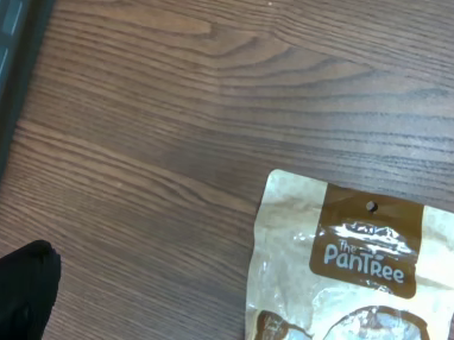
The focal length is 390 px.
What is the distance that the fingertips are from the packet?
19.3 cm

